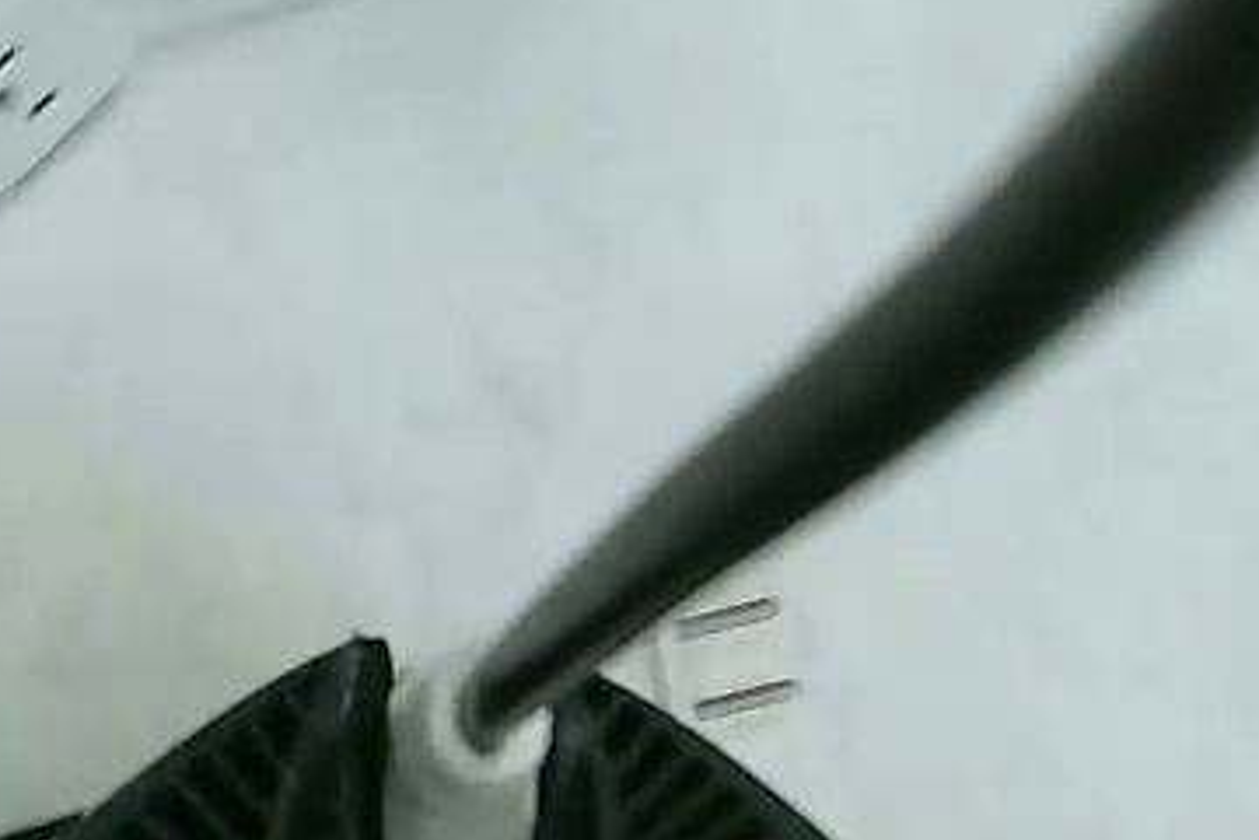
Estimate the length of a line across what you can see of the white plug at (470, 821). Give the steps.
Actual size: about 1.3 cm
Edge pixels: (384, 816), (537, 825)
Size in pixels = sqrt((537 - 384)^2 + (825 - 816)^2) = 153 px
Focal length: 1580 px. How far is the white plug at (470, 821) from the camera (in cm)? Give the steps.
Depth = focal length * actual size / size in pixels = 1580 * 1.3 / 153 = 13.4 cm
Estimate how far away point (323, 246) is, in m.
0.280
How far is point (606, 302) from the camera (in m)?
0.260
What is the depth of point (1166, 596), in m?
0.217
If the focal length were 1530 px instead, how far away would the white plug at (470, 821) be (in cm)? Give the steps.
Depth = focal length * actual size / size in pixels = 1530 * 1.3 / 153 = 13.0 cm
